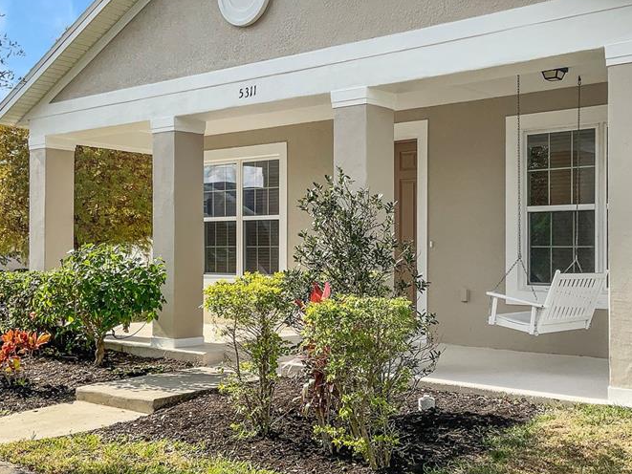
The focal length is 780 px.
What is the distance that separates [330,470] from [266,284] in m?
1.45

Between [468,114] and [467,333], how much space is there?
108 inches

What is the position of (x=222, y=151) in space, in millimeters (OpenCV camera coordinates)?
(-1522, -1402, 12859)

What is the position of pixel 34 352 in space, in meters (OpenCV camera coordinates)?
(-3.46, 1.42, 9.95)

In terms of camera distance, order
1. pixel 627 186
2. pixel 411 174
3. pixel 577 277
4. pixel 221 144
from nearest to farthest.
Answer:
pixel 627 186
pixel 577 277
pixel 411 174
pixel 221 144

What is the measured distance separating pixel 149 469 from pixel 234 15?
5499 mm

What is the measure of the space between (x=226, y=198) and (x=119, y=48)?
332 cm

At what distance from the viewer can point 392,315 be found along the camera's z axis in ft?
15.8

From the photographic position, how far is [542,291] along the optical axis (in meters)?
8.79

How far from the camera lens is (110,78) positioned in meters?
10.6

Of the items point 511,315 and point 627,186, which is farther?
point 511,315

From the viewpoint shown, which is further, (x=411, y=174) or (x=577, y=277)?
(x=411, y=174)

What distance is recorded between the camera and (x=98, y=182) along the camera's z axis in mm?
18971

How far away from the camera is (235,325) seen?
5.77 metres

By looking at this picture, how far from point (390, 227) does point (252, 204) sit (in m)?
6.23

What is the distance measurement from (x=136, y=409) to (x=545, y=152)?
17.4ft

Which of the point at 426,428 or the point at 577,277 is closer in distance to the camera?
the point at 426,428

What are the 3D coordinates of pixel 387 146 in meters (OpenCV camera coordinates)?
(0.72, -0.91, 7.80)

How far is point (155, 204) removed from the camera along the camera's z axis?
9.76m

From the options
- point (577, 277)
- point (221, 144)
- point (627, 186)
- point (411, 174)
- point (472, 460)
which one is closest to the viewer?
point (472, 460)

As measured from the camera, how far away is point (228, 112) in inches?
363

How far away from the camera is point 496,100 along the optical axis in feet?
30.5

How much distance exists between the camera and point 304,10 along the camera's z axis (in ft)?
27.0
